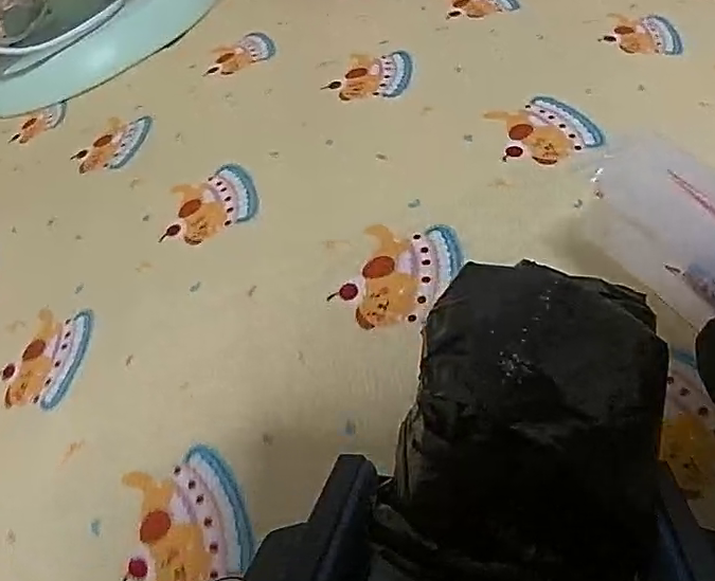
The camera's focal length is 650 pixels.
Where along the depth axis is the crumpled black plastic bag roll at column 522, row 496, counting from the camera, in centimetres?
8.5 cm

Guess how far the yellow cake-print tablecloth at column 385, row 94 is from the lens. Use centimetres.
24.5 cm

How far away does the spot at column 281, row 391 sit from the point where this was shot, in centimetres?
16.3 cm

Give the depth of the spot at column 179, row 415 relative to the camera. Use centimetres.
16.5 cm

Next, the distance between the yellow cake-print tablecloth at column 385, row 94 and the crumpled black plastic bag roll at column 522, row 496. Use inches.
7.5 in

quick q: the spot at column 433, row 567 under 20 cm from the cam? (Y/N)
Y

